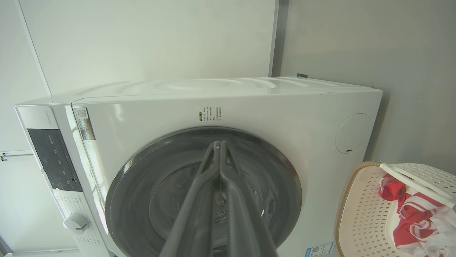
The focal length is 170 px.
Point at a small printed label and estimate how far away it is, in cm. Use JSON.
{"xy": [209, 113], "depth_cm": 39.3}
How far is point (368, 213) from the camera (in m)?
0.458
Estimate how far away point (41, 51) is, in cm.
82.8
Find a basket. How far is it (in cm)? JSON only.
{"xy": [366, 220], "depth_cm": 46.6}
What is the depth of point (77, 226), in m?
0.461
